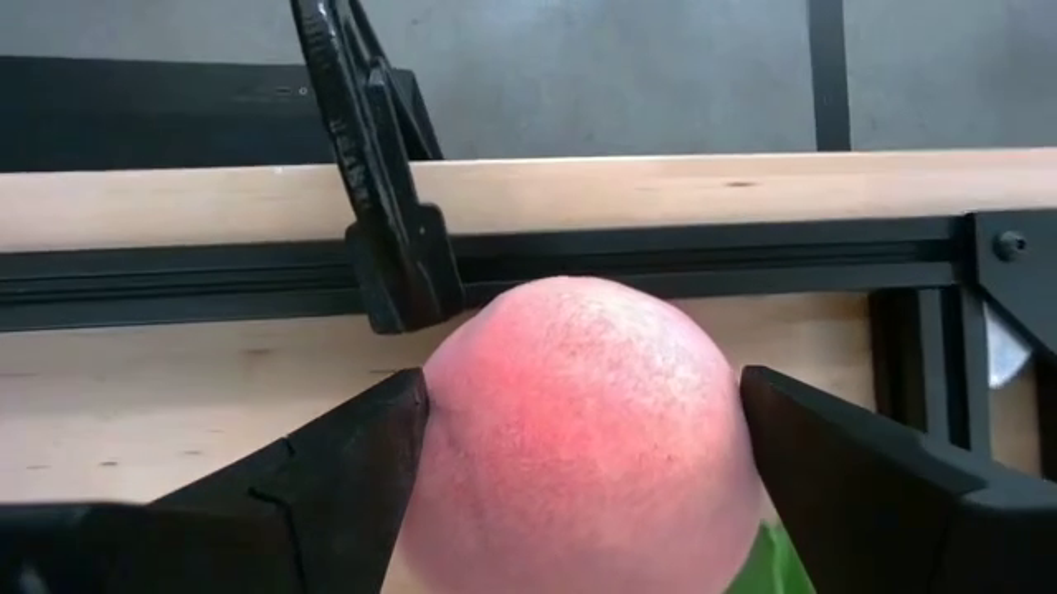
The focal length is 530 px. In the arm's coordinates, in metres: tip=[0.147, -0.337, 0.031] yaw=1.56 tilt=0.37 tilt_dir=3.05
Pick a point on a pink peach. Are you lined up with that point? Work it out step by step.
Pink peach: pixel (582, 438)
Going straight down, the gripper lands at: (591, 387)
Offset right in the picture ~ -0.004 m
Offset up in the picture ~ -0.005 m
Picture right, in the arm's axes = (cos(yaw), sin(yaw)) = (cos(1.56), sin(1.56)) = (0.011, 1.000)
Picture up, in the arm's axes = (-sin(yaw), cos(yaw)) = (-1.000, 0.011)
Move = offset right * picture right + offset up * picture up = -0.004 * (0.011, 1.000) + (-0.005) * (-1.000, 0.011) = (0.005, -0.004) m
New position = tip + move = (0.147, -0.337) + (0.005, -0.004) = (0.152, -0.341) m
Distance to move = sqrt(0.005**2 + (-0.004)**2) = 0.006 m
Lined up (within 0.02 m)? 0.006 < 0.02, so yes
